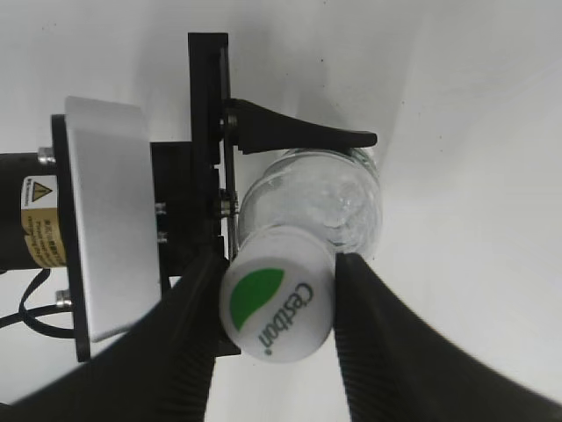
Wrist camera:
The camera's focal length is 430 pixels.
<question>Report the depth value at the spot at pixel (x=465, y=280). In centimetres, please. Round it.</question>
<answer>Approximately 30 cm.</answer>
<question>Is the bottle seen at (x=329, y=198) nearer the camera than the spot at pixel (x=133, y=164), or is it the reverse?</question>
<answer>The nearer one is the spot at pixel (x=133, y=164).</answer>
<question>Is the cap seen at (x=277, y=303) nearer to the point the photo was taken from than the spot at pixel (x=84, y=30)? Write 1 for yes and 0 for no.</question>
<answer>1</answer>
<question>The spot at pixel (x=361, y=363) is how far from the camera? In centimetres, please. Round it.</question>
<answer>Approximately 9 cm.</answer>
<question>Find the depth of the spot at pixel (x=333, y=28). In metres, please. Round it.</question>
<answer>The camera is 0.29 m from the spot at pixel (x=333, y=28).</answer>
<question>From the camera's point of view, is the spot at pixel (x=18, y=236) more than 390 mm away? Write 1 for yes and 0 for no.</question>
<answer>0</answer>
